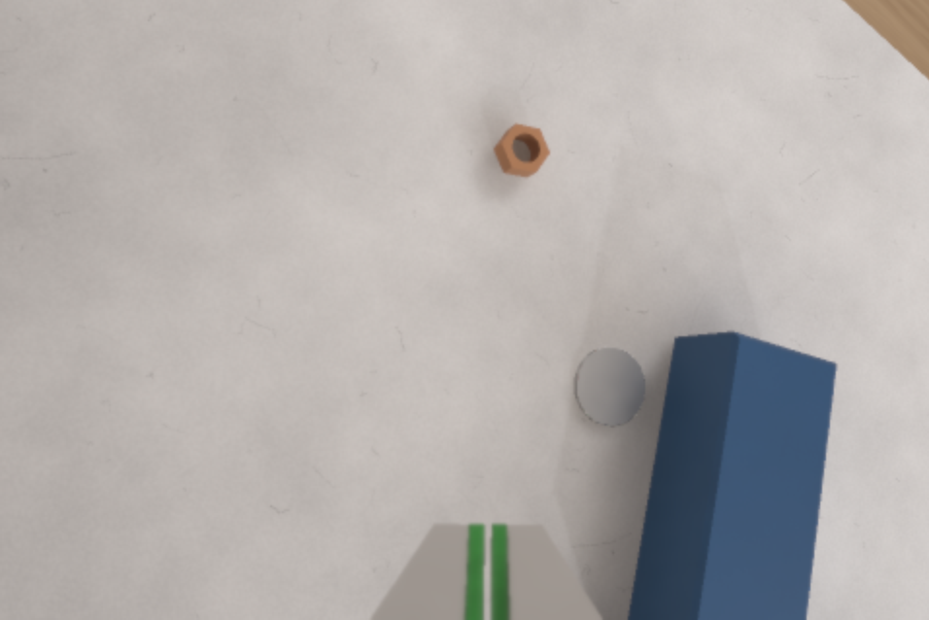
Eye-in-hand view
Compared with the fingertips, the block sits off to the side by 6.3 centimeters right.
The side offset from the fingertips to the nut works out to 1.2 centimeters right.
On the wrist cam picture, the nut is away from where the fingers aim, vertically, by 3.0 centimeters up.
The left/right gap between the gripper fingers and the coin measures 3.3 centimeters right.
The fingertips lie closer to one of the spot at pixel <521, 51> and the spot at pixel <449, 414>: the spot at pixel <449, 414>.
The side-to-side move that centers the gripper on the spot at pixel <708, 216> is 6.7 centimeters right.
